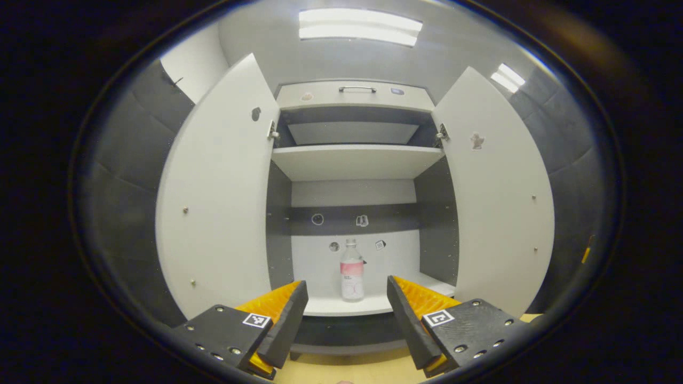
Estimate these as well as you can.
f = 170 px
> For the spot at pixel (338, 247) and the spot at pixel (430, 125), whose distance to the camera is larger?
The spot at pixel (338, 247).
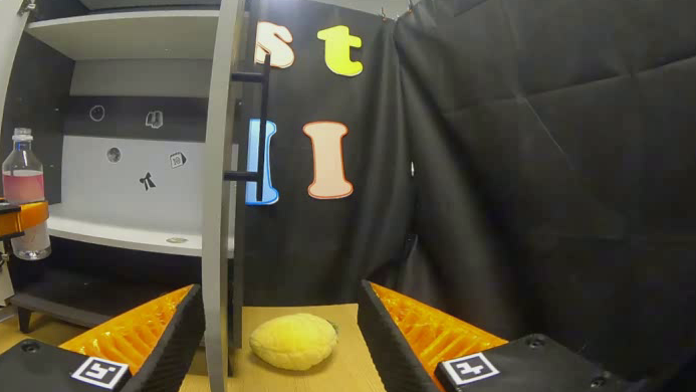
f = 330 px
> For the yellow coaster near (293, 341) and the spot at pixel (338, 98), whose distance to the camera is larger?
The spot at pixel (338, 98).
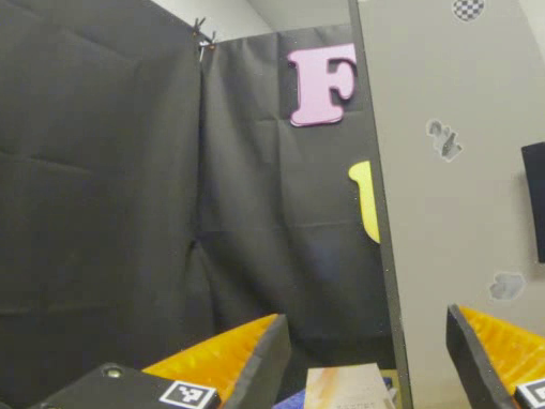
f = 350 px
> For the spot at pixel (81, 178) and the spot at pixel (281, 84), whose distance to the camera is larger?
The spot at pixel (281, 84).
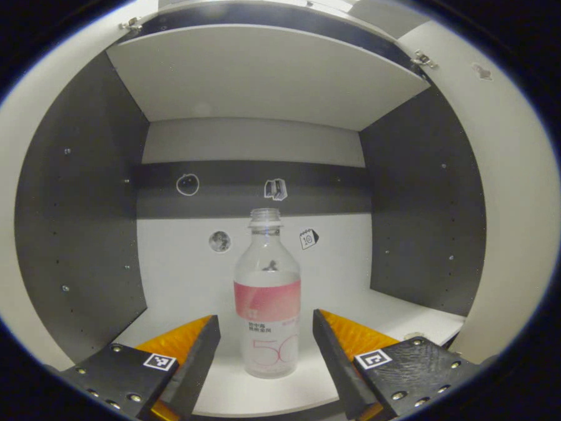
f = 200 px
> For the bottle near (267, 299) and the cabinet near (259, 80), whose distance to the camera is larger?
The cabinet.
